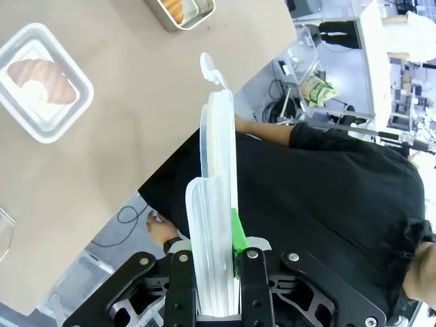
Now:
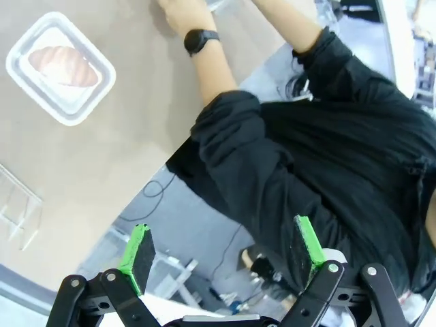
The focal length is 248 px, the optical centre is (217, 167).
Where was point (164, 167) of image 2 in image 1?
[138, 193]
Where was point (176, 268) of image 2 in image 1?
hidden
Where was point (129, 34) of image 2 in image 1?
[110, 52]
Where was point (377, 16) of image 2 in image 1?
[356, 42]
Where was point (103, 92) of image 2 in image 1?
[81, 110]
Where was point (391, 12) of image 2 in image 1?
[369, 37]
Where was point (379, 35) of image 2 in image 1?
[357, 61]
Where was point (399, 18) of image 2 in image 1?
[377, 43]
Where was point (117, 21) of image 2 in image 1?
[99, 38]
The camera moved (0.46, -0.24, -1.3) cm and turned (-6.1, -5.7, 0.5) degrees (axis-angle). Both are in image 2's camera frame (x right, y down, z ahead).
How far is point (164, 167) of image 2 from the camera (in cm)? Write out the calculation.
Match in image 1: (138, 193)
Lens distortion: small
Corrected for the turn = (138, 193) rotated by (6.1, 5.7, -0.5) degrees = (165, 167)
Shift in x = 165 - 164 = 1 px, too small to triangulate
Depth ≈ 155.0 cm
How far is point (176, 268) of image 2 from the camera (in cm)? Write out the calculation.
Match in image 1: hidden, so can't triangulate
Depth ≈ 175.5 cm
